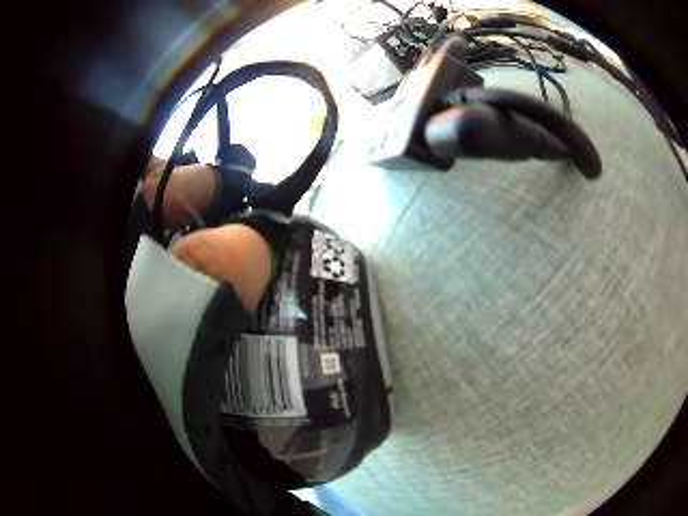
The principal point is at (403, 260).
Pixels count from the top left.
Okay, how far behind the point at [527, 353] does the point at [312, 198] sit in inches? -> 6.7
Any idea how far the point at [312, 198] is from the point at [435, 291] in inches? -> 8.7
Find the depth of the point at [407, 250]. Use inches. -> 3.5
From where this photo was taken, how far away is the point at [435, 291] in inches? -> 2.9
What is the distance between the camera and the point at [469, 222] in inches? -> 2.7
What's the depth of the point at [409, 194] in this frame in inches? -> 3.7
